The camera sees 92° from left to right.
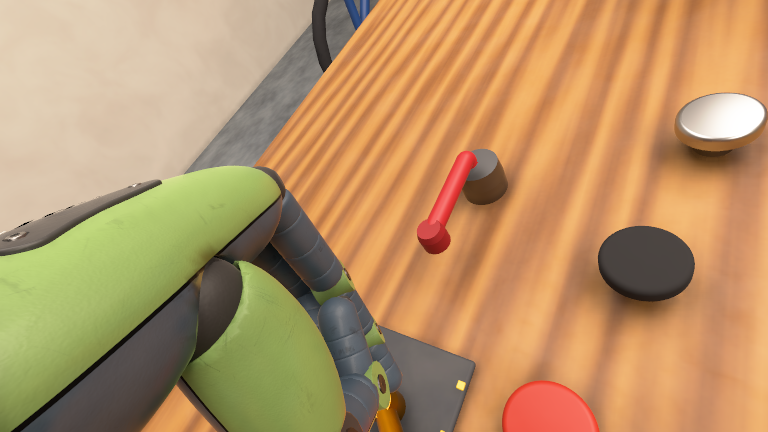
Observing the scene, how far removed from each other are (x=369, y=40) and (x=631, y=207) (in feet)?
1.908

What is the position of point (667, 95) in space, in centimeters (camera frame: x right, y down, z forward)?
(26.1, -11.1, 34.4)

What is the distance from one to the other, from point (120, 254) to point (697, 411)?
0.941 feet

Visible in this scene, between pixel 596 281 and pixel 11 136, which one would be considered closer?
pixel 596 281

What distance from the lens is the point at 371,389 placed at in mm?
130

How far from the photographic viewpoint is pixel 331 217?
45.9 cm

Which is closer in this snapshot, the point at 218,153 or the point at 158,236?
the point at 158,236

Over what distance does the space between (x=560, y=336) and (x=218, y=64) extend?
3177mm

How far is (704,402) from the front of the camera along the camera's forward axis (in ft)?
0.698

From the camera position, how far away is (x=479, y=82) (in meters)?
0.484

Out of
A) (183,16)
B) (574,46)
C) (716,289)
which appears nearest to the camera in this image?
(716,289)

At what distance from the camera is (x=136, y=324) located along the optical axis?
0.185 feet

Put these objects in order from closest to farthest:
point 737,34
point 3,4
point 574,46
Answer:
point 737,34
point 574,46
point 3,4

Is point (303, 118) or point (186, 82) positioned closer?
point (303, 118)

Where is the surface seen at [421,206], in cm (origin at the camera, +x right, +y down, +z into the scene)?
(4.0, -1.0, 40.1)

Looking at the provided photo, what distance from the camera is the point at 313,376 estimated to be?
0.084 meters

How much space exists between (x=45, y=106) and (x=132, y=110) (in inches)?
17.01

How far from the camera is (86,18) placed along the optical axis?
220.2 cm

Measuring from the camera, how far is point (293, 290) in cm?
16.4

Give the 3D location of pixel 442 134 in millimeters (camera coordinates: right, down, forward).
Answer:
(71, -99, 456)

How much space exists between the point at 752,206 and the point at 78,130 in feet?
9.559

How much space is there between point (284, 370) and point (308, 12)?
12.849 ft

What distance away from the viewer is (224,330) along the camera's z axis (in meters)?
0.074
